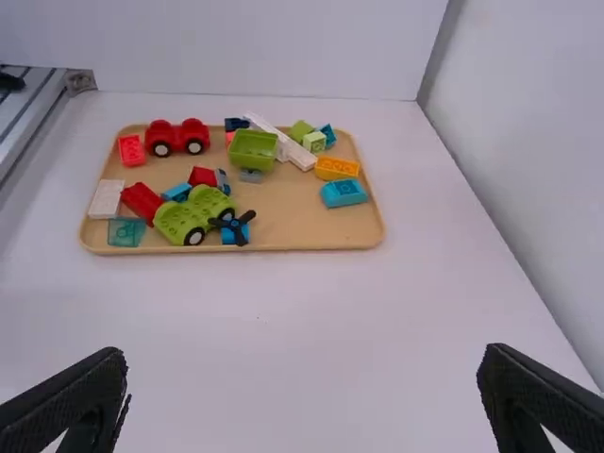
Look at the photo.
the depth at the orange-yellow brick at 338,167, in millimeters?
553 mm

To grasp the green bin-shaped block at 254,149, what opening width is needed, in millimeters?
70 mm

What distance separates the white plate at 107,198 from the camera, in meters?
0.470 m

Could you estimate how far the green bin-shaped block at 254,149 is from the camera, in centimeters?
54.9 cm

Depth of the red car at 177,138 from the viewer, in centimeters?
55.9 cm

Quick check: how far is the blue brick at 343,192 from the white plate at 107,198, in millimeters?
311 mm

